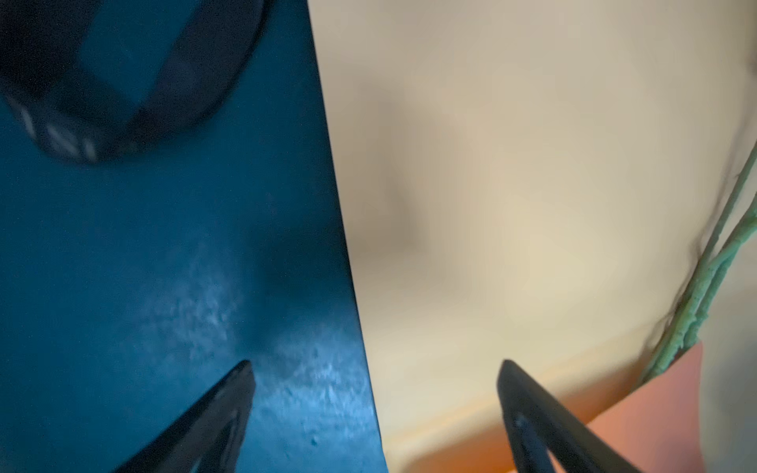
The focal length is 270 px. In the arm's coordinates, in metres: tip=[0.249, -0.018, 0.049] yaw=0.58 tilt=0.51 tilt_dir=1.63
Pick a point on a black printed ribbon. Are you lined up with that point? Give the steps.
Black printed ribbon: at (181, 93)
Spot straight below the gripper: (352, 334)
Error right in the picture ≈ -0.070 m
Error up in the picture ≈ 0.102 m
Picture right, in the arm's axes = (cos(yaw), sin(yaw)) = (cos(0.58), sin(0.58)) = (0.836, 0.548)
Picture up, in the arm's axes = (-sin(yaw), cos(yaw)) = (-0.548, 0.836)
Move = error right × picture right + error up × picture up = -0.070 × (0.836, 0.548) + 0.102 × (-0.548, 0.836) = (-0.114, 0.047) m
Target = tip + move = (0.249, -0.018) + (-0.114, 0.047) = (0.135, 0.029) m
Distance to move = √((-0.114)² + 0.047²) = 0.123 m
Lined up (within 0.02 m)? 0.123 ≥ 0.02, so no
